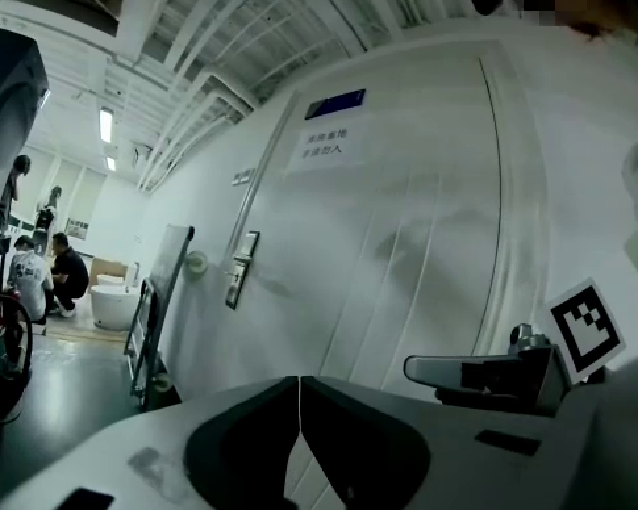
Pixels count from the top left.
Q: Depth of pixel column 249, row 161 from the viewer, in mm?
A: 1125 mm
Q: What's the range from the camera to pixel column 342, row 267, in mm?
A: 539 mm
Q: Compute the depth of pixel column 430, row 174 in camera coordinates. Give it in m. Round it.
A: 0.49 m
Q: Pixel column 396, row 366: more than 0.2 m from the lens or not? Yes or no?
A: Yes
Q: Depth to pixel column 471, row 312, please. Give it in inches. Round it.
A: 14 in
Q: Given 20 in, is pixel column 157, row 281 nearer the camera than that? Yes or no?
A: No
